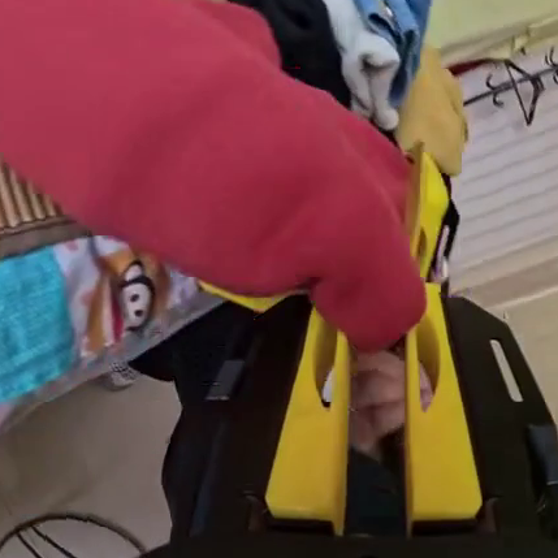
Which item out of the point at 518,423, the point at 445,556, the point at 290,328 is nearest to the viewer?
the point at 445,556

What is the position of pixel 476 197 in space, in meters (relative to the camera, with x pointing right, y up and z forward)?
(1.270, 0.557, 2.135)

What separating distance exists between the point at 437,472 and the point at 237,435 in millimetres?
43

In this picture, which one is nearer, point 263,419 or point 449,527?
point 449,527

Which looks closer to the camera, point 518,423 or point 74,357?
point 518,423

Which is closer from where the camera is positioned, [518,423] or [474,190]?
[518,423]

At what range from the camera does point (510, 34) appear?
1.483 meters

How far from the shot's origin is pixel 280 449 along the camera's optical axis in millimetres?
73

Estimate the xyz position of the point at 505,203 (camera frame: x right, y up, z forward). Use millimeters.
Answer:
(1447, 514, 2055)

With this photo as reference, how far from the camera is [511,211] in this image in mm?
2050

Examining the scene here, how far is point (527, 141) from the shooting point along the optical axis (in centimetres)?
184.8

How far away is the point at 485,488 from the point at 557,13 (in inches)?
92.33

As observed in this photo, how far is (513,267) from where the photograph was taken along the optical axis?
2095 millimetres

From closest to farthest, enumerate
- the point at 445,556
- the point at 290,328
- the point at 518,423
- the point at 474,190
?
1. the point at 445,556
2. the point at 518,423
3. the point at 290,328
4. the point at 474,190

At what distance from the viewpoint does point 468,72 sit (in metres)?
1.829

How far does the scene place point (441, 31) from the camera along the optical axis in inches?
61.80

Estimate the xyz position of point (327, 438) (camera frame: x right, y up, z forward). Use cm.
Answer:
(0.9, -3.4, 7.3)

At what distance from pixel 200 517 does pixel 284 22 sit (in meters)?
0.492

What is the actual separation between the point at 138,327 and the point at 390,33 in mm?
418

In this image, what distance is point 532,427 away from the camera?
63mm

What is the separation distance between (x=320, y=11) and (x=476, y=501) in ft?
1.633

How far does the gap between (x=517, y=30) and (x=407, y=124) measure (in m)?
1.766

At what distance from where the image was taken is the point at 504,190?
203.1 cm
